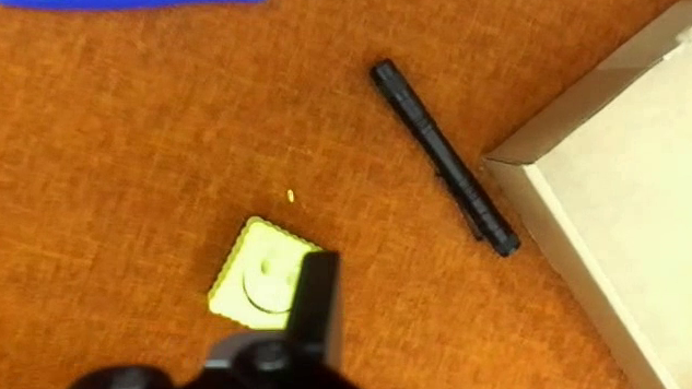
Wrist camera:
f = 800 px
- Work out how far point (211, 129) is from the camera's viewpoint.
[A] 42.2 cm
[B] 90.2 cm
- A
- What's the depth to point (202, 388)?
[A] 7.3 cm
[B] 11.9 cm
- B
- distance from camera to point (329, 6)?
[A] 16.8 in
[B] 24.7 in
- A
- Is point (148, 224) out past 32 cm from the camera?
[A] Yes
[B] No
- A
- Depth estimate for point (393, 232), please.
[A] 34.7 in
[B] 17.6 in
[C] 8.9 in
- B
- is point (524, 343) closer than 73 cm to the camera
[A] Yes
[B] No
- A
